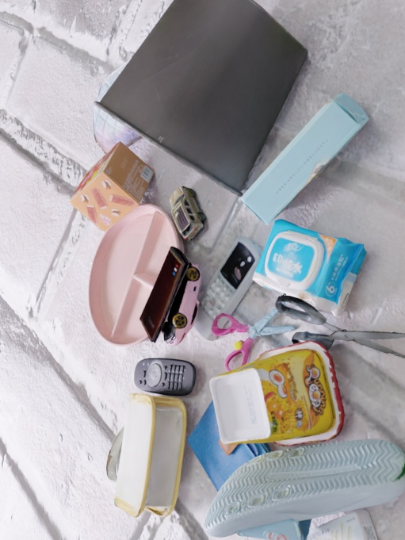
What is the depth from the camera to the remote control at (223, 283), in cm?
100.1
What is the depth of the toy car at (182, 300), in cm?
101.3
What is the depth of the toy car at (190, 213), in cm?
108.6
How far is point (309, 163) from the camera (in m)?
0.875
